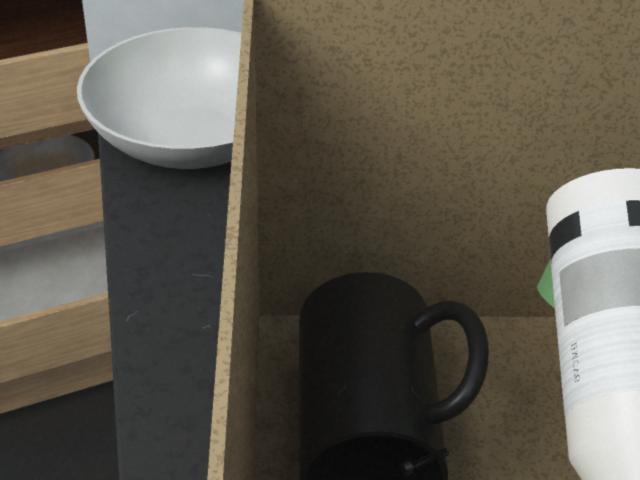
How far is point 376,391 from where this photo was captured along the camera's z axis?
0.53 m

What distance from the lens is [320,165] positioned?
0.60 metres

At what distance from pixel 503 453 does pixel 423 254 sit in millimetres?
122

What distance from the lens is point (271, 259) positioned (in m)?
0.65

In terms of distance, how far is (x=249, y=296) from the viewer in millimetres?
509

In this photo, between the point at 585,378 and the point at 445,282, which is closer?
the point at 585,378

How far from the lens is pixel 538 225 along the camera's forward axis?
0.63 metres

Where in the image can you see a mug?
[377,379]

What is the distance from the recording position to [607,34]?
21.83 inches

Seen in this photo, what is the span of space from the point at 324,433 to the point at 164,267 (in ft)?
0.74

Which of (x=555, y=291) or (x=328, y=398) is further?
(x=328, y=398)

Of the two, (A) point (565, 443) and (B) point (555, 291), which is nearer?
(B) point (555, 291)

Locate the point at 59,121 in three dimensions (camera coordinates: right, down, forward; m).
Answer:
(-0.365, -0.166, 1.568)

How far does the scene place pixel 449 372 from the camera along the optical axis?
645 millimetres

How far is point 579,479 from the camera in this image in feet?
1.93

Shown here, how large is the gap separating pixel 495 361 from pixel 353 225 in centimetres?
11.7

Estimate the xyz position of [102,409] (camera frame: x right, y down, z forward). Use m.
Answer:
(-0.360, 0.280, 1.852)

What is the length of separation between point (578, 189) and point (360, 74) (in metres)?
0.15
